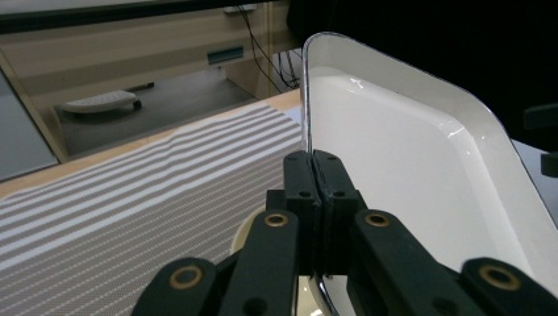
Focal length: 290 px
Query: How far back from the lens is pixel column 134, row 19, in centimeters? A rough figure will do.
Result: 122
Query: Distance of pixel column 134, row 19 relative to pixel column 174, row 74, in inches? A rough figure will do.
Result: 12
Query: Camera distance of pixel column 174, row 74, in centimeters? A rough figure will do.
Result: 145
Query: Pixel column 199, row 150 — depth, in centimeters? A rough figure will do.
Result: 45
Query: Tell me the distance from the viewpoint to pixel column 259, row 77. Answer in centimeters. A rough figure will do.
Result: 184
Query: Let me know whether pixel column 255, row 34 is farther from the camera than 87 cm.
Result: yes
